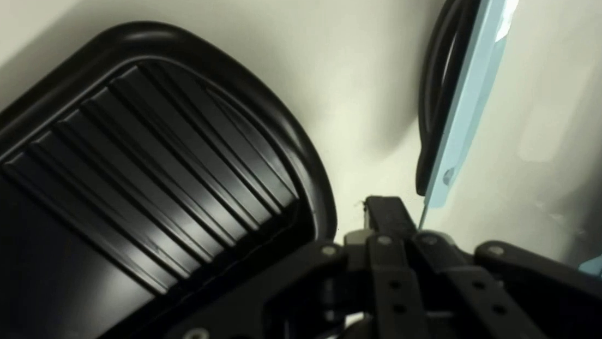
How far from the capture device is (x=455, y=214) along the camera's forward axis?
0.264m

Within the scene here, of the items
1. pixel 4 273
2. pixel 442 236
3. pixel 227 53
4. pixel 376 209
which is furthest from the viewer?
pixel 4 273

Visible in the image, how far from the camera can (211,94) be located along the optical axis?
0.202 metres

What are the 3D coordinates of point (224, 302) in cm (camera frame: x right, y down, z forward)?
(-1.9, 3.3, 9.8)

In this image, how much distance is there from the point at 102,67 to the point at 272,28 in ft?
0.255

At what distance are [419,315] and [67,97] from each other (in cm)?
16.0

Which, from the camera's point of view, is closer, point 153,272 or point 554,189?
point 153,272

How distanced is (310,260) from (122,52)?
11.6 cm

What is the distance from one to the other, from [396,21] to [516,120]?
102 mm

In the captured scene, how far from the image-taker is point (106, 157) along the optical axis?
0.206 meters

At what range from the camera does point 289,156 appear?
193 mm

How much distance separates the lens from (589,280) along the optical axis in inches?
4.11

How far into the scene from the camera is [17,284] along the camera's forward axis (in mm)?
226

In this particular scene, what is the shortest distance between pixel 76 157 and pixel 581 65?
0.285 meters

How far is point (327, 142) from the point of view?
22.5 centimetres

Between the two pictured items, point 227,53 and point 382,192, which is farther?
point 382,192

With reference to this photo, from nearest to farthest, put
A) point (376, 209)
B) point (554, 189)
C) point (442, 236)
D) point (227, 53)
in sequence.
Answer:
point (442, 236)
point (376, 209)
point (227, 53)
point (554, 189)

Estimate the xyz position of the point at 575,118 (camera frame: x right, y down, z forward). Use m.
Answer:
(0.172, -0.032, 0.249)

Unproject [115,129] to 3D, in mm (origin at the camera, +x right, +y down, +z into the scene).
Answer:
(-92, -20, 201)

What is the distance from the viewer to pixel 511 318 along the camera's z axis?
8.5 centimetres

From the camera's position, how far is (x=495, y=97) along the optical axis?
0.232m

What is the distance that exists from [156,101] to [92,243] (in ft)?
0.296

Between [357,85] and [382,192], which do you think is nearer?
[357,85]
